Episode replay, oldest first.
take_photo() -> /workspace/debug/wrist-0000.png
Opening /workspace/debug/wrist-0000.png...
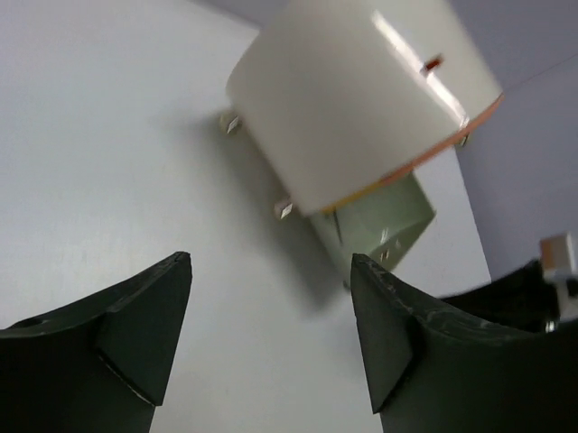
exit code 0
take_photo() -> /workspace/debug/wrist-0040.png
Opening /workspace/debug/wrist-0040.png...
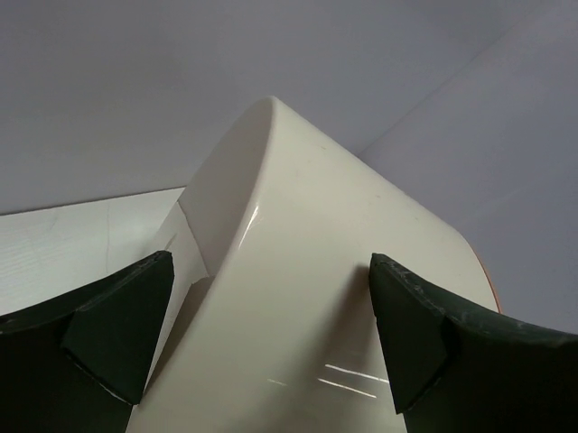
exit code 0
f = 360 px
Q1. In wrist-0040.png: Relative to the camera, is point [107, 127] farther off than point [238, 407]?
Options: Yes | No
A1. Yes

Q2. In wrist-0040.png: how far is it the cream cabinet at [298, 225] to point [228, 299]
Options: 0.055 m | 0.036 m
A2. 0.036 m

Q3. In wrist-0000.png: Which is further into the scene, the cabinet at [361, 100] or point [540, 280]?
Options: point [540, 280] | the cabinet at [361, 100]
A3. point [540, 280]

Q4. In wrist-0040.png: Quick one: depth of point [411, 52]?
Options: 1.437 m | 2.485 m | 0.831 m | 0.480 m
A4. 0.480 m

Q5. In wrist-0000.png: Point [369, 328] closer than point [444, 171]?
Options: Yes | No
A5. Yes

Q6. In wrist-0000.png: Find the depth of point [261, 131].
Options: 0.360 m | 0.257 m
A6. 0.360 m

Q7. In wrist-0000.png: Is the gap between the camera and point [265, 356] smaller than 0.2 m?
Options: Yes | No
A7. No

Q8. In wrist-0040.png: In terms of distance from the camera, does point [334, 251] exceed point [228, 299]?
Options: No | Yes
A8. Yes

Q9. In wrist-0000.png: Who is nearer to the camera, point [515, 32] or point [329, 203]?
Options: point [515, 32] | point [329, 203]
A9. point [329, 203]

